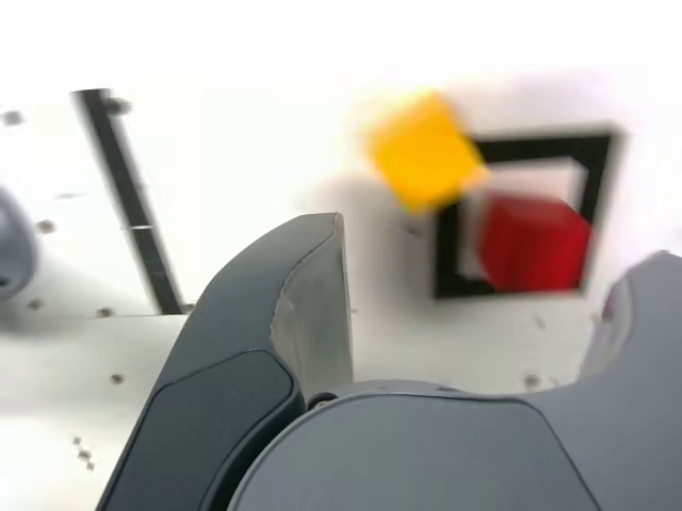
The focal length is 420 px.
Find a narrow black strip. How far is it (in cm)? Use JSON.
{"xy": [108, 137], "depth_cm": 23.1}
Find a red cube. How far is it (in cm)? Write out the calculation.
Location: (534, 240)
Edge pixels: (482, 241), (586, 248)
Span in pixels = √((586 - 482)² + (248 - 241)²) = 104 px
Actual span ≈ 5.2 cm
Depth = focal length × actual span / span in pixels = 420 × 5.2 / 104 = 21.0 cm
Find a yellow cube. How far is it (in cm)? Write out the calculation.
Location: (429, 164)
Edge pixels: (386, 180), (460, 134)
Span in pixels = √((460 - 386)² + (180 - 134)²) = 87 px
Actual span ≈ 3.8 cm
Depth = focal length × actual span / span in pixels = 420 × 3.8 / 87 = 18.3 cm
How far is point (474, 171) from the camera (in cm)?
18.8
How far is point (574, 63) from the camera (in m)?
0.200
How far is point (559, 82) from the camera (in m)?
0.205
